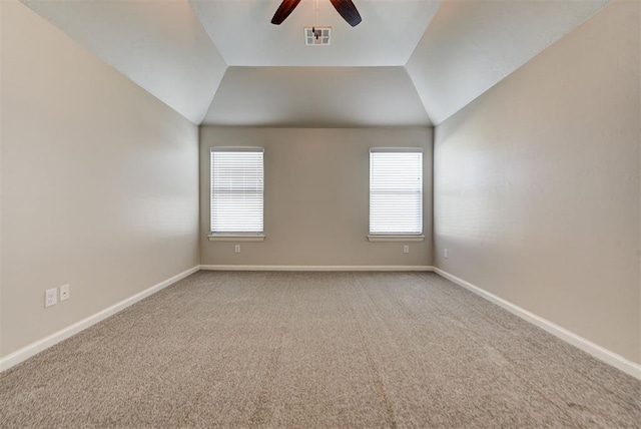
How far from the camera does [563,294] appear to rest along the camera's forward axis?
6.85 ft

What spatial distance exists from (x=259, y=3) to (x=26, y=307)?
3.07 metres

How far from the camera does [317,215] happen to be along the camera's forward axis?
4.39 metres

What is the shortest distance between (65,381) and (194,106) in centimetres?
336

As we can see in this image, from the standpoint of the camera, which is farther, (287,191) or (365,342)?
(287,191)

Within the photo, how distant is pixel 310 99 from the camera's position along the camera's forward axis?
157 inches

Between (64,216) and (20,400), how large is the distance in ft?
3.98

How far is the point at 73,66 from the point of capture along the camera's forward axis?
2.12 metres

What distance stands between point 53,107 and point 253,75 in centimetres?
228

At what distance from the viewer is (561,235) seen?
210 centimetres

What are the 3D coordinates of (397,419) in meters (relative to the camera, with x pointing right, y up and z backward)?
(0.36, -0.95, -1.27)

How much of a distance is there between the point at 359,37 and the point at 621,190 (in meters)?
2.71

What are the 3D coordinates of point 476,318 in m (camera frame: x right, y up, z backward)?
(1.41, -0.94, -2.47)

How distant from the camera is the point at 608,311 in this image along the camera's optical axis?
1765 millimetres

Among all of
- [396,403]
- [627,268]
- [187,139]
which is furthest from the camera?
[187,139]

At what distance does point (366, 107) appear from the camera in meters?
4.10

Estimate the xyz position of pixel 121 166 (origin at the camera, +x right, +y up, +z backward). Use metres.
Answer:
(-1.93, 0.46, -2.65)

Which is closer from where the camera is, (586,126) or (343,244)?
(586,126)

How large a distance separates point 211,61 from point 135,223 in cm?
210

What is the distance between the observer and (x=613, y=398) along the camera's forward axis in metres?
1.41

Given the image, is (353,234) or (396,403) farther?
(353,234)

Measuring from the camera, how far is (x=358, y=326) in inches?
90.7

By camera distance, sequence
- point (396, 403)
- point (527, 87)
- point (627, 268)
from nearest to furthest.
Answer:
point (396, 403) → point (627, 268) → point (527, 87)
